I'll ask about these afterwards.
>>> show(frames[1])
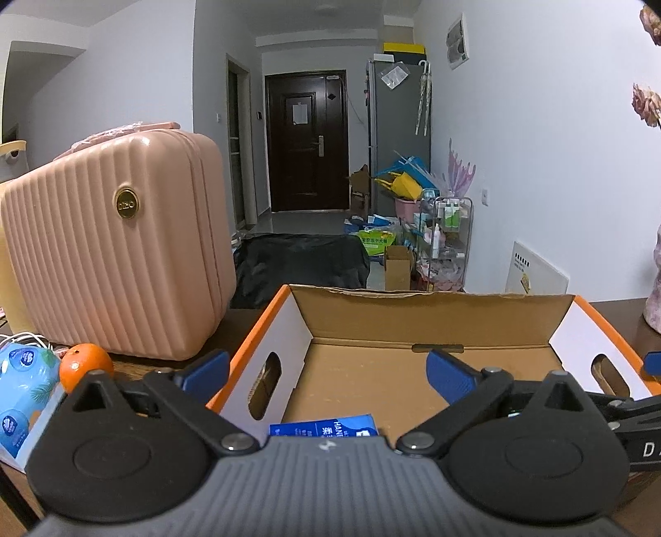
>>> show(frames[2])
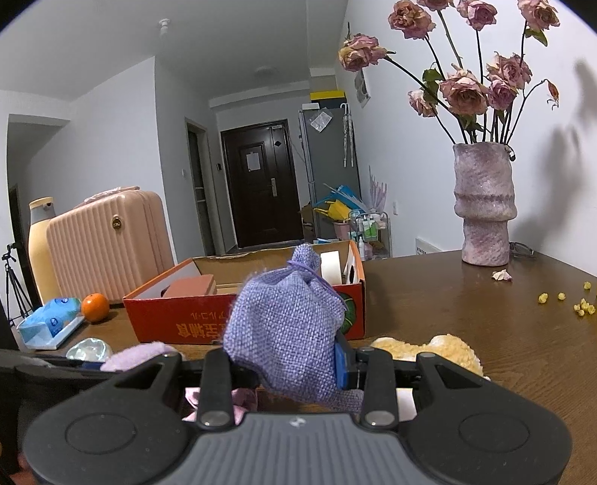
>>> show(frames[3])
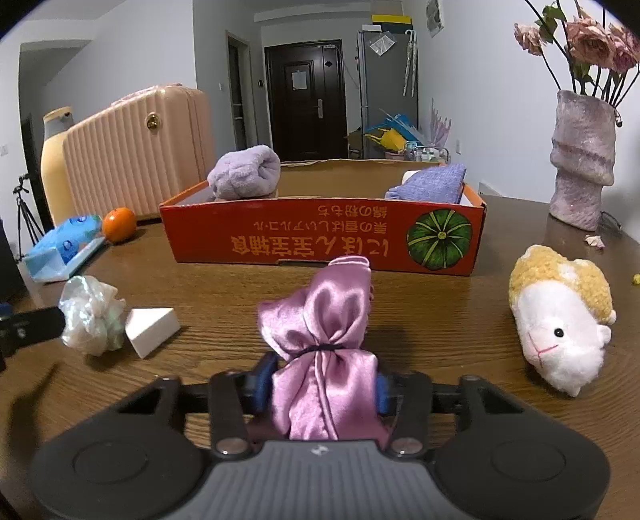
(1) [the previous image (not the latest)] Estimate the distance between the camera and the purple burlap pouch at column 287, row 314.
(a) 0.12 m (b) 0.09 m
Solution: a
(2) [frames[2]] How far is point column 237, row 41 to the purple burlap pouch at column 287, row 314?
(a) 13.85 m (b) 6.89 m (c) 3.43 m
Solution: c
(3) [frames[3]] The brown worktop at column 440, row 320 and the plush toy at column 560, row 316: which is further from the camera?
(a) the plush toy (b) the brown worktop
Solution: b
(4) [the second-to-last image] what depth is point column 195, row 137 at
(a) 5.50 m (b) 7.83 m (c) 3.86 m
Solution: c
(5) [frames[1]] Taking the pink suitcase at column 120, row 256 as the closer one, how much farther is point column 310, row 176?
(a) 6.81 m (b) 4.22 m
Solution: b
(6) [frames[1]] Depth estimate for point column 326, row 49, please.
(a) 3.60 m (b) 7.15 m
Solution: a
